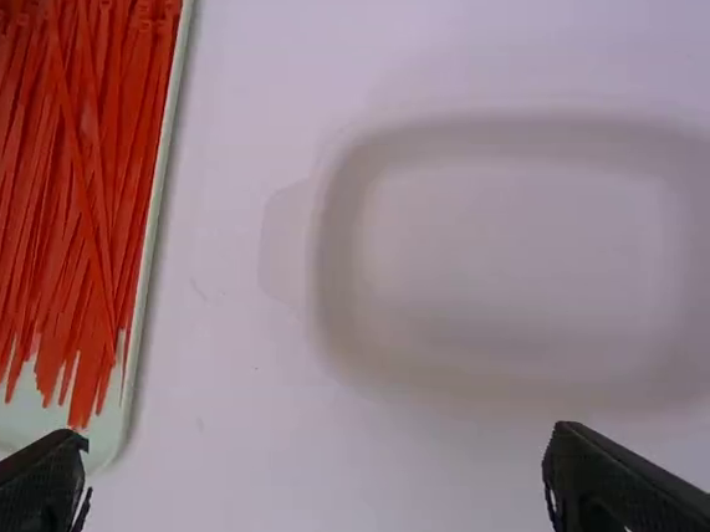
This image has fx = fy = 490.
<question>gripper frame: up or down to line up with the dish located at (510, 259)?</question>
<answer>down</answer>
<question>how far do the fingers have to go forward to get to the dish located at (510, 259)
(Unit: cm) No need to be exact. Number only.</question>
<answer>16</answer>
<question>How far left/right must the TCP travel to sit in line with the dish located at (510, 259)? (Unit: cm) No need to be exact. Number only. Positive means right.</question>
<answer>10</answer>
